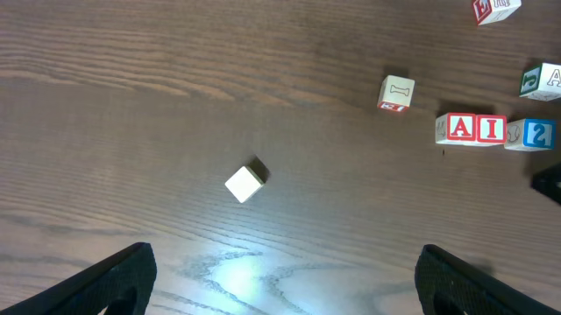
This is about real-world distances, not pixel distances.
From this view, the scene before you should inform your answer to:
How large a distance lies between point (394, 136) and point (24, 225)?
1.613 ft

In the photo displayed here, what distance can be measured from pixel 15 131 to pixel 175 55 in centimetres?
24.7

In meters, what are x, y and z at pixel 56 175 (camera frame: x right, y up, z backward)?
(-0.302, -0.024, -0.376)

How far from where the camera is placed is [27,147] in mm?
382

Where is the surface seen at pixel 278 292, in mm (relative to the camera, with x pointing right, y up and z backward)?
(-5, -161, -338)

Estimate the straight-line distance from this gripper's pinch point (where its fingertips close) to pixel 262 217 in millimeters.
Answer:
254

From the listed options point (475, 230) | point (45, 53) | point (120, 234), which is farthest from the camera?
point (45, 53)

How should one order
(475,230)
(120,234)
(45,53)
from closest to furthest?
1. (475,230)
2. (120,234)
3. (45,53)

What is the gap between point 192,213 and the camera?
354mm

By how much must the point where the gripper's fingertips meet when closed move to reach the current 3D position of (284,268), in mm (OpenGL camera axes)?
(3, -98, -243)

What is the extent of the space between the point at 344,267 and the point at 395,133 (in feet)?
0.551

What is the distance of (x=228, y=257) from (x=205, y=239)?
0.036 m

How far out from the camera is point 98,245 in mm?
364

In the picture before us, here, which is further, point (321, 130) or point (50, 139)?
point (50, 139)

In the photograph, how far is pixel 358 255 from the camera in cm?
33.1

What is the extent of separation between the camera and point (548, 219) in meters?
0.312

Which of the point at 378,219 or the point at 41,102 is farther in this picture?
the point at 41,102

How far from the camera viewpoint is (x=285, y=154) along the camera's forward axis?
13.64 inches

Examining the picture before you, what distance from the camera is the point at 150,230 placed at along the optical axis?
1.174 ft

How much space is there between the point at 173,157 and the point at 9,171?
235 mm

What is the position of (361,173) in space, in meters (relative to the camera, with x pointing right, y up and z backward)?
(0.093, -0.019, -0.336)

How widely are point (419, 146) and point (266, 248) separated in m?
0.218

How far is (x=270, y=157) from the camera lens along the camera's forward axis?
0.348 metres

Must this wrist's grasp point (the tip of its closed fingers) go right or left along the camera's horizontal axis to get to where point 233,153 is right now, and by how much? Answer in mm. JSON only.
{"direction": "left", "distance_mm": 60}

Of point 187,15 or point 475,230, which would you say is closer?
point 475,230

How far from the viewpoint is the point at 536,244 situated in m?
0.312

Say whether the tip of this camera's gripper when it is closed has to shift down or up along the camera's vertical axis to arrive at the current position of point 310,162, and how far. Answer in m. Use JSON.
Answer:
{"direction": "up", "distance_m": 0.028}
